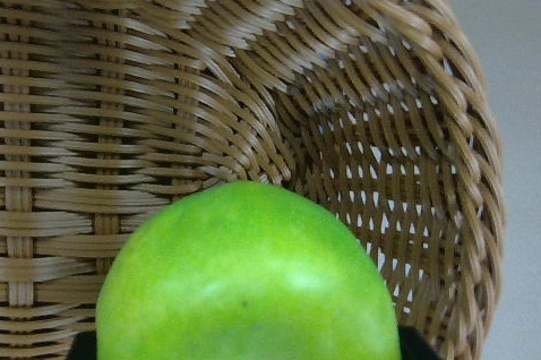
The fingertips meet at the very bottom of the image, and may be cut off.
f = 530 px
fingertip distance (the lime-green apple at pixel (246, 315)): 5 centimetres
